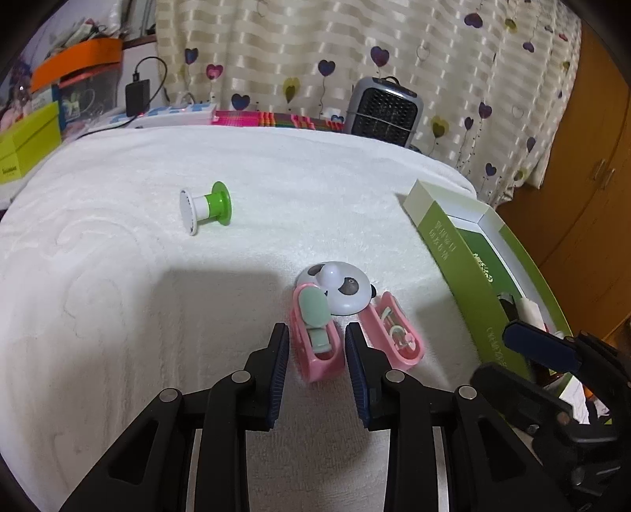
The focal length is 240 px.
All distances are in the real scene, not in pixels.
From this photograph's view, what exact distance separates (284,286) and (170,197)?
128 mm

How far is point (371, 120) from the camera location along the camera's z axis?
1.079 feet

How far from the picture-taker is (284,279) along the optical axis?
151 mm

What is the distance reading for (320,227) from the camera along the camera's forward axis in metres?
0.192

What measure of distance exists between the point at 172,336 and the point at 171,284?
0.035 meters

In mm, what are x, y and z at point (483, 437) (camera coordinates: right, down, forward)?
(51, 52, 46)

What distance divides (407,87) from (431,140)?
0.651ft

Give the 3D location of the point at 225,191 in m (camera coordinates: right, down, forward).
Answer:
(-0.062, -0.053, 0.156)

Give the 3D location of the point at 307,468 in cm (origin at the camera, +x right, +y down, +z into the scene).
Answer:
(-0.3, 9.3, 8.3)

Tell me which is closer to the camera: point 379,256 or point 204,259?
point 204,259

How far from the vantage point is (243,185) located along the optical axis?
0.206 m

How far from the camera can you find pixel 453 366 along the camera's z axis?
0.135 m

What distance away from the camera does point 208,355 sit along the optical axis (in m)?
0.109

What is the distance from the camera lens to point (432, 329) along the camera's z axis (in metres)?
0.151

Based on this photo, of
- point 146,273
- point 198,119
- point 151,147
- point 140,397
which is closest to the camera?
point 140,397

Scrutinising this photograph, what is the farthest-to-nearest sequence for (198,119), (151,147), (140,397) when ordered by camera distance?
(198,119) → (151,147) → (140,397)

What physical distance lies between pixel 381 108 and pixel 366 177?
0.156 metres

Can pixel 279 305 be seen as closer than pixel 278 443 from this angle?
No

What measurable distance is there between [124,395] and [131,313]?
48 millimetres

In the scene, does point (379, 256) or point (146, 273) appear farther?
point (379, 256)

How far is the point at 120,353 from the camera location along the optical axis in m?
0.092

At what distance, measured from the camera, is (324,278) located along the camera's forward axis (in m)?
0.133

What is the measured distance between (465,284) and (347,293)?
0.106 metres
